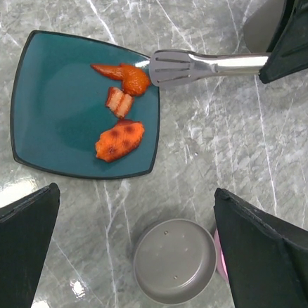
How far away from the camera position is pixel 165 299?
34.8cm

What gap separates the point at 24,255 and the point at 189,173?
32.2cm

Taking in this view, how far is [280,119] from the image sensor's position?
50.1cm

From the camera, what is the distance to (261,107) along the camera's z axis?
49.0cm

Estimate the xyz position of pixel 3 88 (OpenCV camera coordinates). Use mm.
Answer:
(-186, -80, 335)

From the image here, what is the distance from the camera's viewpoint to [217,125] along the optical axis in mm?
446

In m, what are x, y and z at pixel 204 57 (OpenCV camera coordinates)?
(0.062, -0.118, 0.341)

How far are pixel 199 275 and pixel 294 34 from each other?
1.028 ft

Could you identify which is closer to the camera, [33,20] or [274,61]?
[274,61]

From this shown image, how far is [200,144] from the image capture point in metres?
0.427

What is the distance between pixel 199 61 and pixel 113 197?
0.203 meters

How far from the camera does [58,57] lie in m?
0.351

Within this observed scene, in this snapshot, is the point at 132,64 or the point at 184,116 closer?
the point at 132,64

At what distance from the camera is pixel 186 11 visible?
0.469 metres

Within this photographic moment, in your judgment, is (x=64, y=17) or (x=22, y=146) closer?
(x=22, y=146)

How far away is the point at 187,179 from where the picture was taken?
1.334ft

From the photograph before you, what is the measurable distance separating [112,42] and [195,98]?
15.3 cm
